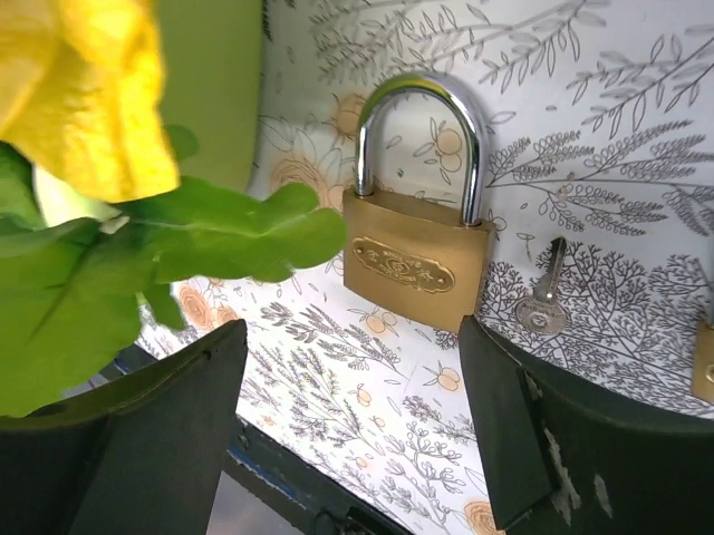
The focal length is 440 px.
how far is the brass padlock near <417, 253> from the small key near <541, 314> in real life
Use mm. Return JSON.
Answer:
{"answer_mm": 55}
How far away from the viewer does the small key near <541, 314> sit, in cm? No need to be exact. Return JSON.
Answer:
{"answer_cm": 17}
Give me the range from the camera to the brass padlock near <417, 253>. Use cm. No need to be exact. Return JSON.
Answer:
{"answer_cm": 18}
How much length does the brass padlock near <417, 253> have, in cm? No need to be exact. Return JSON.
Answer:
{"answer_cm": 10}
